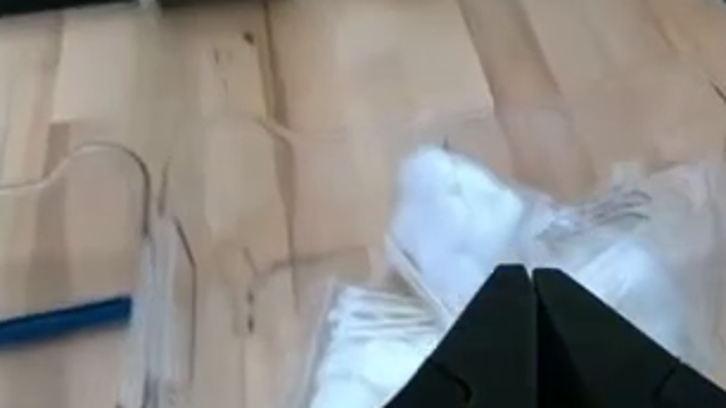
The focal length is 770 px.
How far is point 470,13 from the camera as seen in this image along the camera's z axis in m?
0.543

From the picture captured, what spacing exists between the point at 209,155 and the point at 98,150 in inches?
2.71

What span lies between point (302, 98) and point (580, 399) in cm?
44.3

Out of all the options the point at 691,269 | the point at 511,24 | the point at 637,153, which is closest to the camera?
the point at 691,269

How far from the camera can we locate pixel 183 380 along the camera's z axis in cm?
39.0

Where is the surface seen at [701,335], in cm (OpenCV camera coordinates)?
(17.2, 6.7, 37.5)

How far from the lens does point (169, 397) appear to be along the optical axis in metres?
0.385

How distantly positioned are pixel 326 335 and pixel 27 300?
0.534 feet

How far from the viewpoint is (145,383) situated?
1.283 feet

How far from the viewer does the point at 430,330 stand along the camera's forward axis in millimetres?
366

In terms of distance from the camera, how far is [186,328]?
407 millimetres

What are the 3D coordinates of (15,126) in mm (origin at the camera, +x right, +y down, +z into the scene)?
(-214, -49, 507)

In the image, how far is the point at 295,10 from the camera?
558mm

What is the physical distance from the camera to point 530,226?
337mm

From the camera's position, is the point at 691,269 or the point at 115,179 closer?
the point at 691,269

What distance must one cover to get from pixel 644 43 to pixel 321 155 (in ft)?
0.776

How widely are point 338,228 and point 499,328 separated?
355 millimetres

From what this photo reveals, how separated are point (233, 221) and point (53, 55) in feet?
0.660

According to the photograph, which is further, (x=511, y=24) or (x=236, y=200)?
(x=511, y=24)

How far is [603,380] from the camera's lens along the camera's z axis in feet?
0.230

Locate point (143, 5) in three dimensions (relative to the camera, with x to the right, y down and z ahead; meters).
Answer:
(-0.155, -0.143, 0.570)

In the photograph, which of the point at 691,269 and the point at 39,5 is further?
the point at 39,5

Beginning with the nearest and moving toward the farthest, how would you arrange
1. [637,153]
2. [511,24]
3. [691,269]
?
[691,269] → [637,153] → [511,24]
